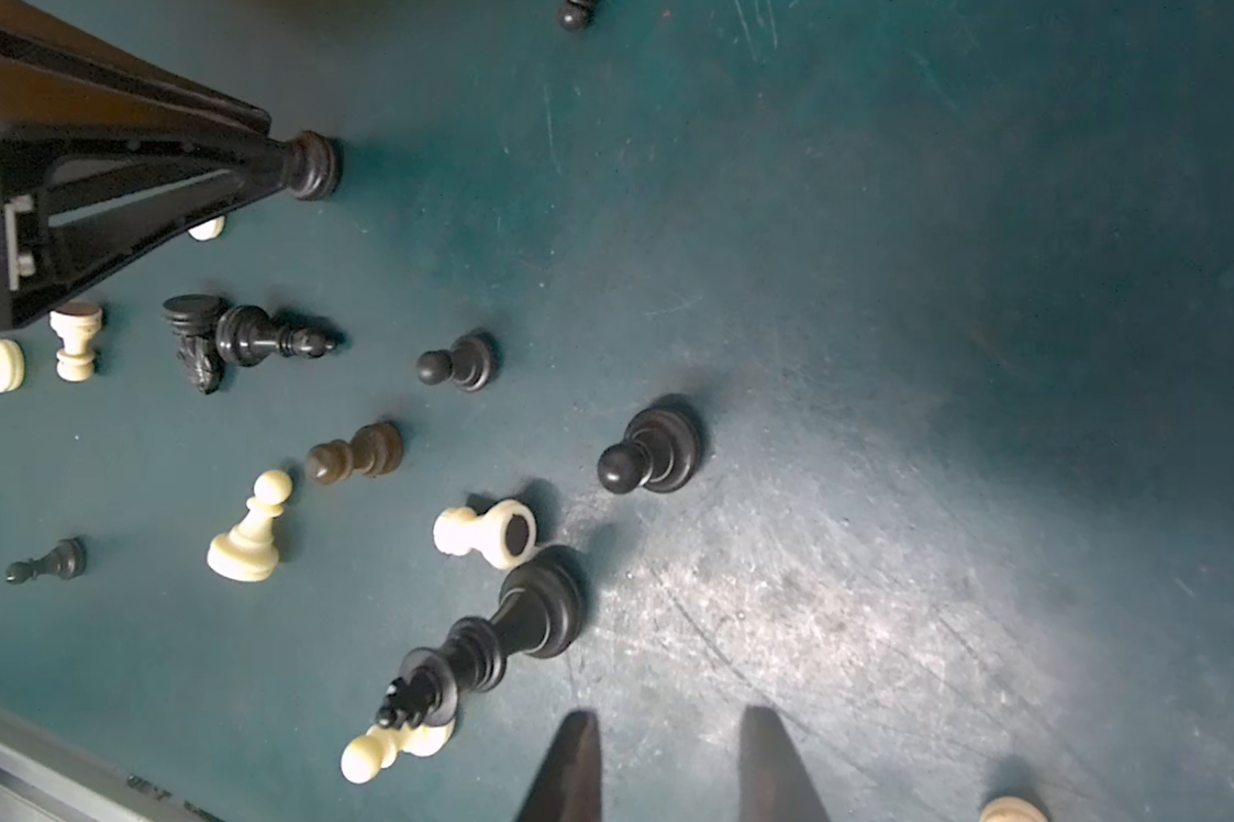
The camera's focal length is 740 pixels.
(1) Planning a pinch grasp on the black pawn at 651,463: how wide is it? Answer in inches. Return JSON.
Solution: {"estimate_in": 0.8}
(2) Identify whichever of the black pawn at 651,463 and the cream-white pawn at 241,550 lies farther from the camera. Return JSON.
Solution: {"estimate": "cream-white pawn"}
